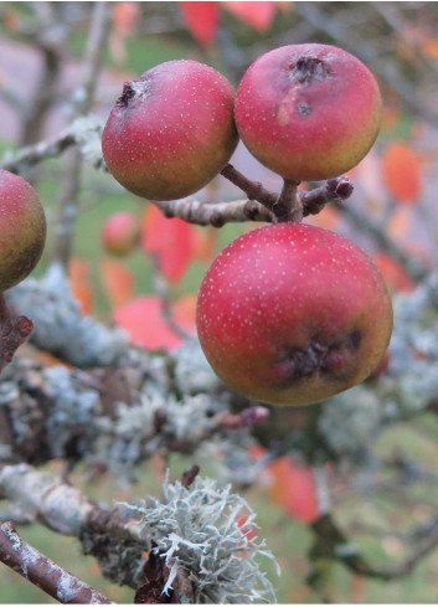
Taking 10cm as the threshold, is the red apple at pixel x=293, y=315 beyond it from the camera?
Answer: Yes
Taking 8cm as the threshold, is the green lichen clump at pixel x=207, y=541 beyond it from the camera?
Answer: Yes
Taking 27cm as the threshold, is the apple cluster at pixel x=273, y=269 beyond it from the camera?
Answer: No
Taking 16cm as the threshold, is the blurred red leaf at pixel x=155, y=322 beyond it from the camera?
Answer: Yes
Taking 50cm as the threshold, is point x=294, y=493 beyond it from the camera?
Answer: No
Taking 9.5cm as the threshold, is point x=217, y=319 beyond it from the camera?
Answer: Yes
